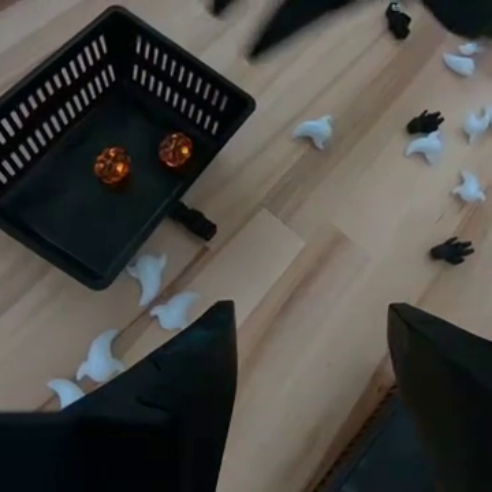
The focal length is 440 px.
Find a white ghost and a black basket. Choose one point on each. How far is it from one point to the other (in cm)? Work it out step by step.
White ghost: at (99, 366), depth ≈ 26.2 cm
Black basket: at (120, 90), depth ≈ 32.1 cm
Difference in the image plane ≈ 18.6 cm
Depth difference = 32.1 − 26.2 = 5.9 cm
Straight-line distance = √(difference in the image plane² + depth difference²) = √(18.6² + 5.9²) = 19.5 cm
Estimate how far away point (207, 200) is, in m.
0.318
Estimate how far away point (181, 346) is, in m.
0.079
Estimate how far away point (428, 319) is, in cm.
9.5
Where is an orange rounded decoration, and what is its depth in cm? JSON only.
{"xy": [175, 149], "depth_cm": 31.1}
